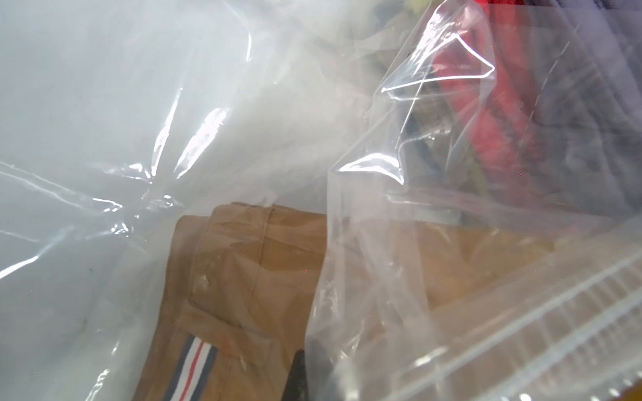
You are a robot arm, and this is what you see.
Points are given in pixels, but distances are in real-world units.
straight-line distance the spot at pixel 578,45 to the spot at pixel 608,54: 0.6 inches
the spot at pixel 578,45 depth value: 6.6 inches
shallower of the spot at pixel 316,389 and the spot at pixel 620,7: The spot at pixel 316,389
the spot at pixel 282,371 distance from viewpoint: 5.6 inches
